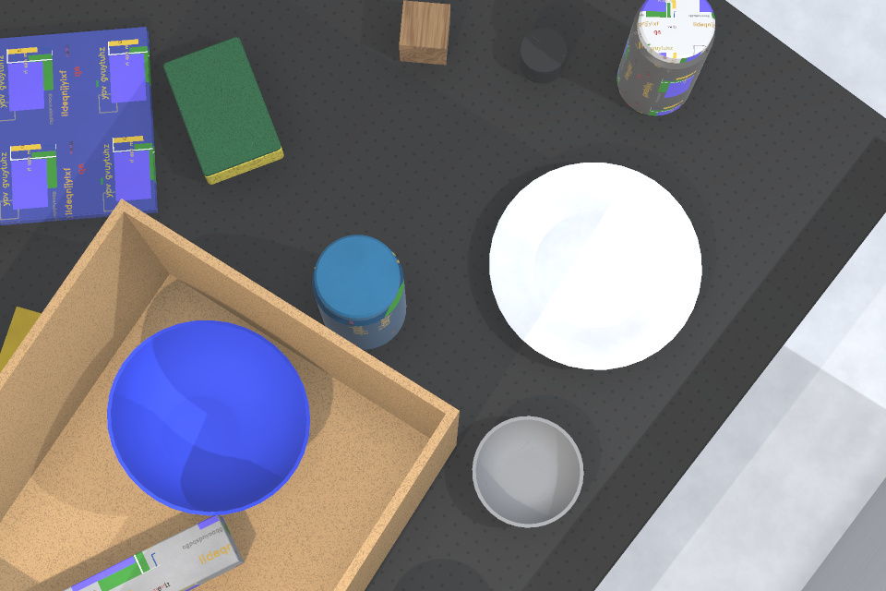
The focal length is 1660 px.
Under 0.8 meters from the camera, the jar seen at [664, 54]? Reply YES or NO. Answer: NO.
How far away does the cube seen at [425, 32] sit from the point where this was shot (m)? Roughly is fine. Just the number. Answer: 1.5
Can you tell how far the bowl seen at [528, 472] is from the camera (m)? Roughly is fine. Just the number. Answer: 1.4
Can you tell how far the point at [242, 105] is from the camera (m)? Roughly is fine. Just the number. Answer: 1.5
